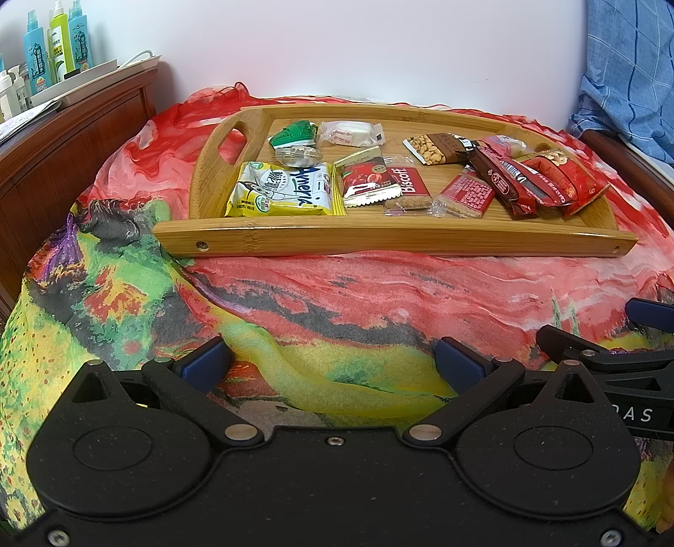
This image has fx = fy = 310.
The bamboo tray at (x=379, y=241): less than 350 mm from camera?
Yes
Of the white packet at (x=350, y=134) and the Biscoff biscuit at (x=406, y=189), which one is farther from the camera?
It would be the white packet.
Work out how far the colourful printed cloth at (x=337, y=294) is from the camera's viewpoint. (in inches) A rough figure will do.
7 in.
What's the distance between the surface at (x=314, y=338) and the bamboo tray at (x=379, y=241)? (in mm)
Roughly 66 mm.
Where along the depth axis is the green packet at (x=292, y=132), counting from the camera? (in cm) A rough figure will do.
I'd say 25 cm.
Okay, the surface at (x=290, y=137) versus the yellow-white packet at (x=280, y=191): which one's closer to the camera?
It looks like the yellow-white packet at (x=280, y=191) is nearer.
